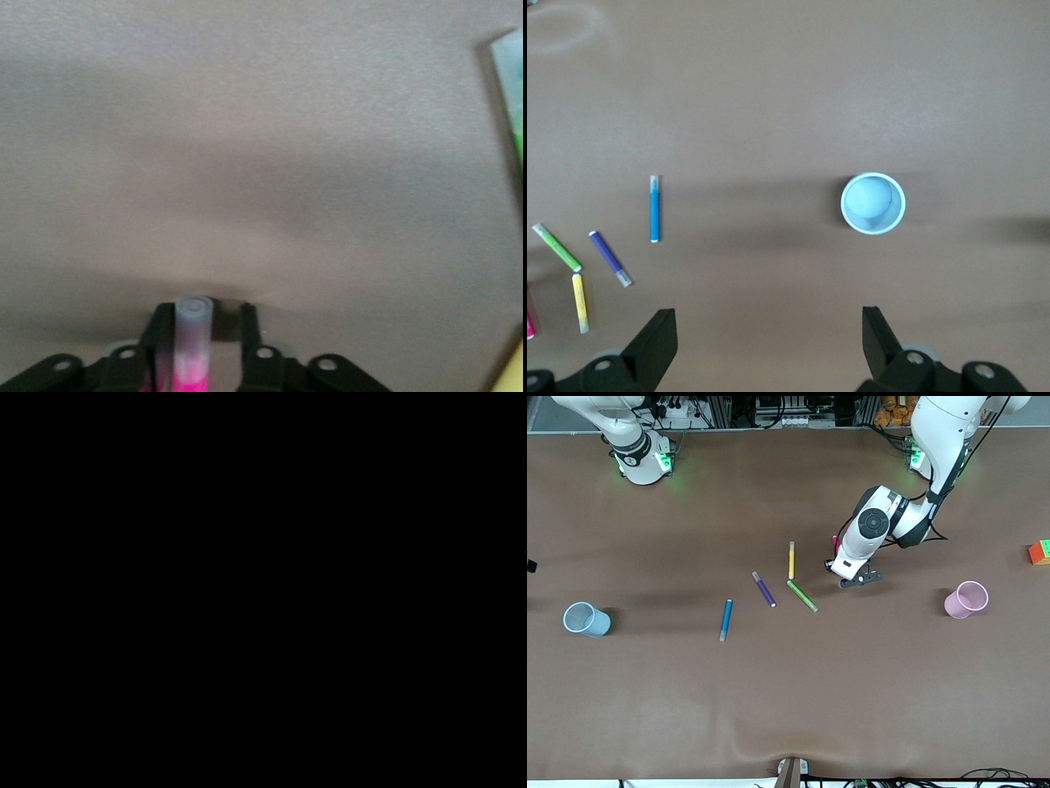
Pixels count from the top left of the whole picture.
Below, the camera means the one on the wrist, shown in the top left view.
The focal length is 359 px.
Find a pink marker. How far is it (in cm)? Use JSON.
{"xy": [190, 368], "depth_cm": 14.4}
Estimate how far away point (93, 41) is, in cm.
12.1
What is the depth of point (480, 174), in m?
0.141
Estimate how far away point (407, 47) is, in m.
0.126
